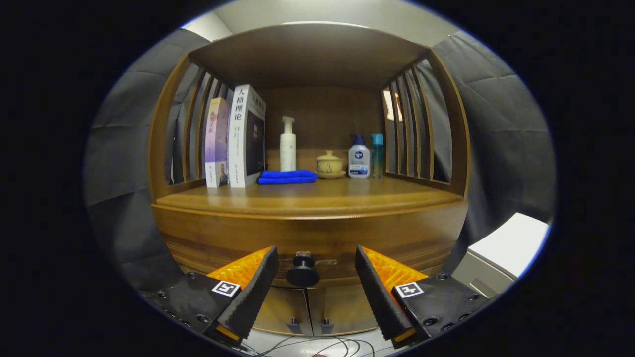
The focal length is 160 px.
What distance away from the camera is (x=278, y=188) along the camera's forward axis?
0.979 feet

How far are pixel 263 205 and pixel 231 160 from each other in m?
0.178

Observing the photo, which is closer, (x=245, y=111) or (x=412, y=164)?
(x=245, y=111)

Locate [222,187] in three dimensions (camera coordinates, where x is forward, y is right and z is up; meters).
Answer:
(0.316, -0.220, -0.005)

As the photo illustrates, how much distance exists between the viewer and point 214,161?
294mm

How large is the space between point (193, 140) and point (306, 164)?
1.143 ft

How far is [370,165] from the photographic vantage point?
1.419ft

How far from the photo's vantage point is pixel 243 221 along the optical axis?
0.549ft

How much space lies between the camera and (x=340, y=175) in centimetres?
41.6

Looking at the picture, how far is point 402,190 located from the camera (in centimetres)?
26.5

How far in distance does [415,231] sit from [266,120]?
0.533 meters

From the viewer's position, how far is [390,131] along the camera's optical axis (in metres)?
0.477

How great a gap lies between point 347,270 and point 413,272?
0.115 meters

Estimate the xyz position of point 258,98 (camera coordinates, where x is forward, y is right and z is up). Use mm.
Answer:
(350, -166, 264)

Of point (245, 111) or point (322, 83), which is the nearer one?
point (245, 111)

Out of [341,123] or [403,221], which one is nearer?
[403,221]

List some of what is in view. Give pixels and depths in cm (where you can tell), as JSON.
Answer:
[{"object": "folded blue cloth", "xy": [287, 174], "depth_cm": 35.7}, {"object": "countertop", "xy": [308, 198], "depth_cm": 23.0}, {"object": "white box", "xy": [501, 252]}, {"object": "white pump bottle", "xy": [287, 146], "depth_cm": 40.5}, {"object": "small lidded pot", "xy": [329, 163], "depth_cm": 40.5}, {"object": "teal bottle", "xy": [377, 154], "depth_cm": 41.9}]

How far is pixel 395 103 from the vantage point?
39.5 cm
